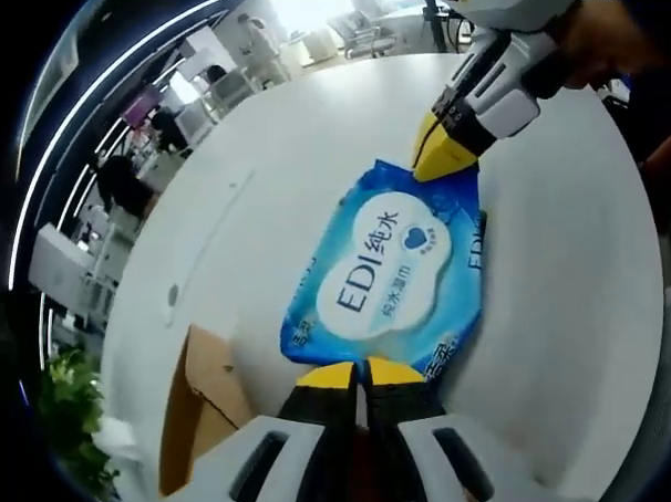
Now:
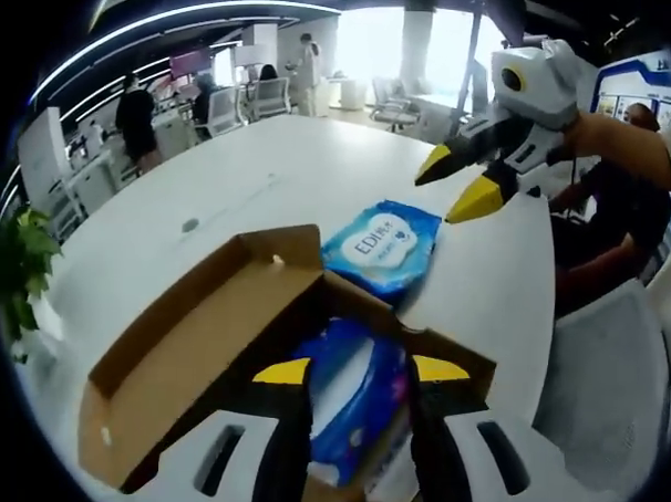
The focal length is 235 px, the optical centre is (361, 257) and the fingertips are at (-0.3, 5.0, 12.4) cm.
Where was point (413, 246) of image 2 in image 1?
[446, 255]
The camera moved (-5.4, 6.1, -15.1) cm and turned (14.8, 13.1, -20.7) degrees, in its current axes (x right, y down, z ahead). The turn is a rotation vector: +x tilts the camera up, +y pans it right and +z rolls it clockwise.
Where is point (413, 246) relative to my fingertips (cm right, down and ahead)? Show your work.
In image 1: (446, 255)
Lens distortion: small
With the camera's turn undone = (446, 255) rotated by (-14.8, -13.1, 20.7) degrees = (377, 335)
Shift in y = 335 − 246 = 89 px
Pixels from centre = 335 − 257 = 78 px
Depth = (focal length × move down − pixels from centre × move ahead) / shift = (235 × 6.1 − 78 × (-15.1)) / 89 = (1433.5 − (-1177.8)) / 89 = 2611.3 / 89 = 29.3 cm
Right of the camera = (x − centre x) × depth / focal length = (413 − 361) × 29.3 / 235 = 6.5 cm
Down from the camera = (y − centre y) × depth / focal length = (246 − 257) × 29.3 / 235 = -1.4 cm
From the fingertips = (right, down, depth) − fingertips = (6.5, -1.4, 29.3) − (-0.3, 5.0, 12.4) = (6.8, -6.4, 16.9) cm
Is that point where the fingertips would close? no
